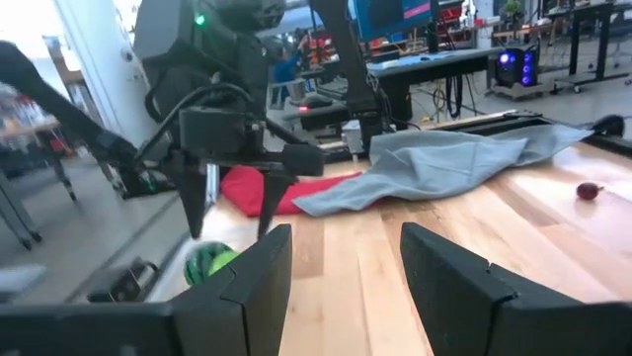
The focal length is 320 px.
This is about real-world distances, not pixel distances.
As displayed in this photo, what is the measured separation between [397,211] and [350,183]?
0.409 feet

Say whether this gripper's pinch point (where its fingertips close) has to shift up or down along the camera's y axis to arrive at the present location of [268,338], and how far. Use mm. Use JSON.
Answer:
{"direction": "down", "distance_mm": 18}

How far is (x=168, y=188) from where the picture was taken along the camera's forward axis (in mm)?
797

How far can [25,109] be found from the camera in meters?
3.42

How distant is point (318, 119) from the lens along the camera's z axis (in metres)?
1.10

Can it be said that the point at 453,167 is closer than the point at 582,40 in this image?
Yes

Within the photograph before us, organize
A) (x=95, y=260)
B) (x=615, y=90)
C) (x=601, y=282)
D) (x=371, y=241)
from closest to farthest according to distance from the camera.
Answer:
1. (x=601, y=282)
2. (x=371, y=241)
3. (x=95, y=260)
4. (x=615, y=90)

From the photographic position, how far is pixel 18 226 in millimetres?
2856

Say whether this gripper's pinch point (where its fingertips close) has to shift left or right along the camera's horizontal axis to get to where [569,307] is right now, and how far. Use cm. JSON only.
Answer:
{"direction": "right", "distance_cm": 2.4}

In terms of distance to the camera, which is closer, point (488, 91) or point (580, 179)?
point (580, 179)

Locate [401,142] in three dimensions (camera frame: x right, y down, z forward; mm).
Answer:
(179, -80, 685)

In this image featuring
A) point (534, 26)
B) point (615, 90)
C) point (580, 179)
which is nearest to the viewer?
point (580, 179)

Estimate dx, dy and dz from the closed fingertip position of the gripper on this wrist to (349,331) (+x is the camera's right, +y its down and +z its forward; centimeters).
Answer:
(1.9, 12.4, 19.2)

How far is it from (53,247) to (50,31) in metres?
2.48

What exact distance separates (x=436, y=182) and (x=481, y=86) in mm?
5334

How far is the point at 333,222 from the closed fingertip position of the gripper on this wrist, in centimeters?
39.0

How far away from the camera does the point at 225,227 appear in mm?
556

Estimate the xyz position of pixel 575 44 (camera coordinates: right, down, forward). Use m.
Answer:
(3.462, -1.829, 4.267)

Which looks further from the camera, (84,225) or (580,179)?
(84,225)

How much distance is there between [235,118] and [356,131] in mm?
536

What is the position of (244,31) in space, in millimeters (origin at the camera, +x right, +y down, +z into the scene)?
(-71, -145, 310)

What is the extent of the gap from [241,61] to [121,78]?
4.22m

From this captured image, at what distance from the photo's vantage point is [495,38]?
465.8cm

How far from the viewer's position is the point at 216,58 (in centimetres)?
27.9

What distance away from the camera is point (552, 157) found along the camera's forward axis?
1.828ft

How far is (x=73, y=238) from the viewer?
2.81 meters

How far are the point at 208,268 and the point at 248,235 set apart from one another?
16.1 centimetres
